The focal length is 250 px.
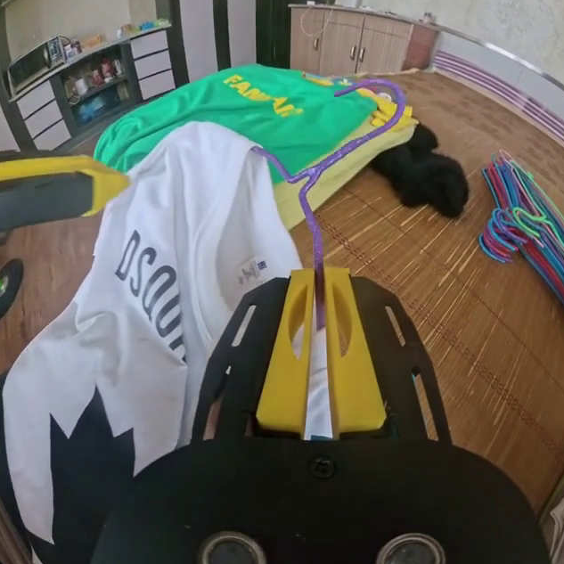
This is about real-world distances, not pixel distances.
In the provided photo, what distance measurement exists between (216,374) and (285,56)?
395.6 cm

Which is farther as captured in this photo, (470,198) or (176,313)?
(470,198)

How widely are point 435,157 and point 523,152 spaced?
32.31 inches

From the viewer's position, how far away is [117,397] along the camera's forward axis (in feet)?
0.778

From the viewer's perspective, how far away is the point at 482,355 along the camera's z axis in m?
0.300

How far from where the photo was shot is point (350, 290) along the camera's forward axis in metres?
0.100

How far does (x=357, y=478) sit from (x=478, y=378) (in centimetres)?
38.2

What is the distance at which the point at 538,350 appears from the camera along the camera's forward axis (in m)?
0.288

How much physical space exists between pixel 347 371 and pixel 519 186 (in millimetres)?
675

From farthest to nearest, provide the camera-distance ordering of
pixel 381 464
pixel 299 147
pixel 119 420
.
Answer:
1. pixel 299 147
2. pixel 119 420
3. pixel 381 464

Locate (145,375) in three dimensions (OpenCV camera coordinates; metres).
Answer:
(-0.161, 0.108, 0.261)

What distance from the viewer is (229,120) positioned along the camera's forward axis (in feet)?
1.729

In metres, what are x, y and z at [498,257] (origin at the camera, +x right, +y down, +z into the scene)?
(0.440, -0.046, 0.383)

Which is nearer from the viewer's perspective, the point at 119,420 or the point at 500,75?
the point at 119,420

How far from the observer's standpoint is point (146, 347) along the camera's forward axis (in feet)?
0.939

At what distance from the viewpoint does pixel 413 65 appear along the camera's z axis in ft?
4.354

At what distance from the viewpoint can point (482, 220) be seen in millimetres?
449

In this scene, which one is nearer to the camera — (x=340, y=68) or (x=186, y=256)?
(x=186, y=256)

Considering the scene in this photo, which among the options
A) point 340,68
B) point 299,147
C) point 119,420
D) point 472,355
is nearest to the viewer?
point 119,420

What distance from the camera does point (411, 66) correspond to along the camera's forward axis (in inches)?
52.04

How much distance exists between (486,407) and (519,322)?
187 millimetres

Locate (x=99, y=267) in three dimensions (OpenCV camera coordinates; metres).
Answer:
(-0.286, -0.019, 0.336)

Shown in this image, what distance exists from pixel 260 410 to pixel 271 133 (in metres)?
0.498
